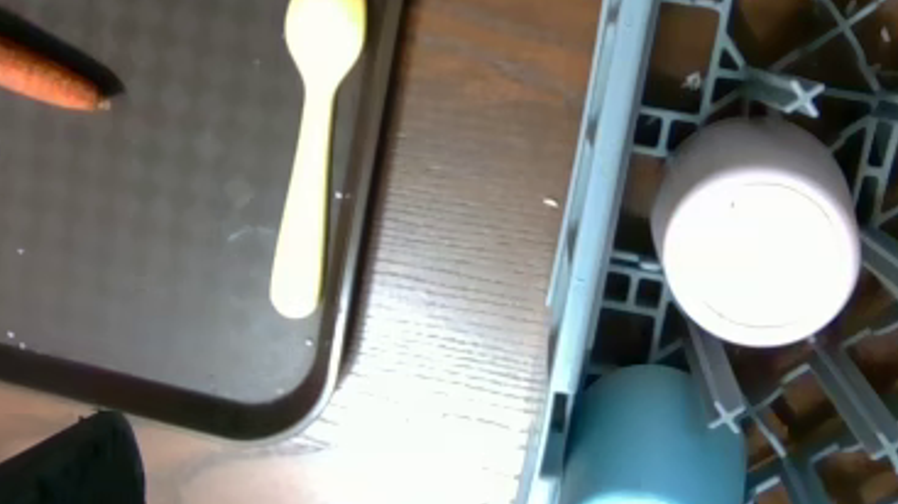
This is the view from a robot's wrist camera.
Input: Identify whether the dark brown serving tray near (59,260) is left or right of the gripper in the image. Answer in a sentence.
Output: Relative to the gripper, the dark brown serving tray is on the left.
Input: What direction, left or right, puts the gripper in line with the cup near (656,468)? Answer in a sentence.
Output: With the gripper as reference, the cup near (656,468) sits to the right.
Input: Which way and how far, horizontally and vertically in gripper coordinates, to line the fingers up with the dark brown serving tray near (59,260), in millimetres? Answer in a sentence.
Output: To line the gripper up with the dark brown serving tray near (59,260) in its own frame, it should move 217 mm to the left and 116 mm down.
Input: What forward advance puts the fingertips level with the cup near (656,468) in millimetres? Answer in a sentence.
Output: Counting only the direction the gripper points, the cup near (656,468) is ahead of the jaw tips by 133 mm.
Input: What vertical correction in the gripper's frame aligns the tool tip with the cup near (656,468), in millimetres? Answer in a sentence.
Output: The gripper's vertical error to the cup near (656,468), expressed in its own frame, is 128 mm down.
